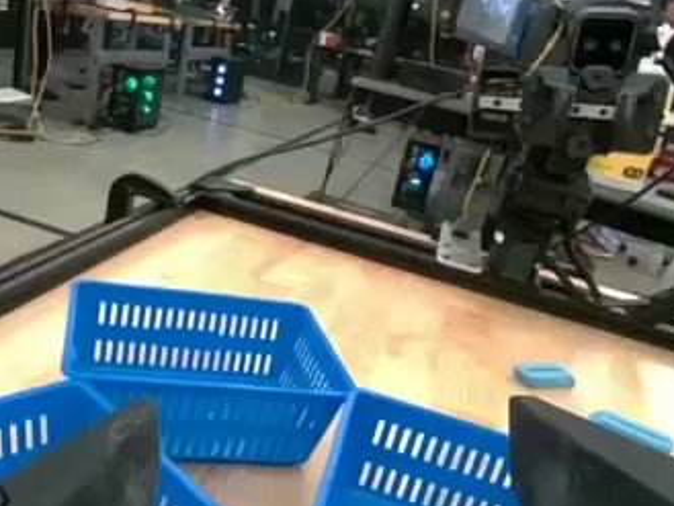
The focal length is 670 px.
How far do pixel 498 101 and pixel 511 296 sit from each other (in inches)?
9.70

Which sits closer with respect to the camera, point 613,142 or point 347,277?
point 613,142

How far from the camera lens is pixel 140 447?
0.296 feet

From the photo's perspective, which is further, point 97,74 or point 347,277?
point 97,74

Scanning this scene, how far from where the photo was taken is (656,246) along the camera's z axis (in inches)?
52.10

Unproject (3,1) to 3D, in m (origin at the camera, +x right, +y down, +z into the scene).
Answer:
(-2.021, -1.525, 3.925)

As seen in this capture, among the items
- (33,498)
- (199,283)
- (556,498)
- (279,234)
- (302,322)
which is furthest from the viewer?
(279,234)

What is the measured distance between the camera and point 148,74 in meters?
4.478

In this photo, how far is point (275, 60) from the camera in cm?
455.1

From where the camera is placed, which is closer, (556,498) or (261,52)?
(556,498)

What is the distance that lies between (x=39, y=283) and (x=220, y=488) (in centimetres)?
24.6

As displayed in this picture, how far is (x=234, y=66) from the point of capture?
4.616 metres

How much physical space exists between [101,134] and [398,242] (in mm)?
4220

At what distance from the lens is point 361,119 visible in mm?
1542

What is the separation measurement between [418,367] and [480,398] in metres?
0.054

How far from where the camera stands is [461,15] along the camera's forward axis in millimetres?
1304

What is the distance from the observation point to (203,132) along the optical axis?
492.3cm

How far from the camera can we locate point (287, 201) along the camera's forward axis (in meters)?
0.852

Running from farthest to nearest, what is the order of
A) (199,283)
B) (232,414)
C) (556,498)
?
(199,283)
(232,414)
(556,498)

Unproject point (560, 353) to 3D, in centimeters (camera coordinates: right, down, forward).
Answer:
(21.0, 9.7, 65.0)

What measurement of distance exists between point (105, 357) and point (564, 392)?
37.4 cm

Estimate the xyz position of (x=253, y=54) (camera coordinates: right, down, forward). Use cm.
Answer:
(-58.2, -133.9, 457.9)

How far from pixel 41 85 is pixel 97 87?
36.8 centimetres
